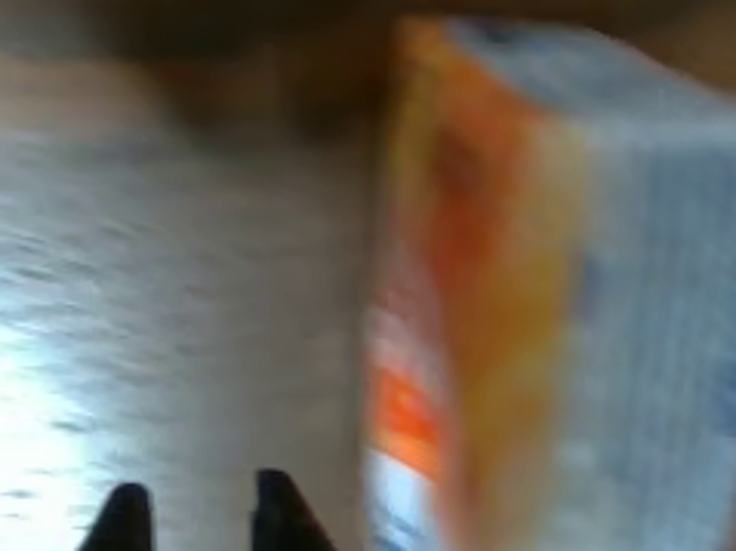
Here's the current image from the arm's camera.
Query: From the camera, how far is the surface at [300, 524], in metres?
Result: The surface at [300, 524] sits about 0.084m away.
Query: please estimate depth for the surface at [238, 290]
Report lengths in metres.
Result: The surface at [238, 290] sits about 0.139m away.
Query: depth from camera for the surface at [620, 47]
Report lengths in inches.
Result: It's 5.2in away.
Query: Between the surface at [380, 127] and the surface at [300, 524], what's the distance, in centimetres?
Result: About 6.4cm apart.
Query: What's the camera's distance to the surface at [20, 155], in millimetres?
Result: It's 124mm away.
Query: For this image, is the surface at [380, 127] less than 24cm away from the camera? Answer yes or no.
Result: Yes
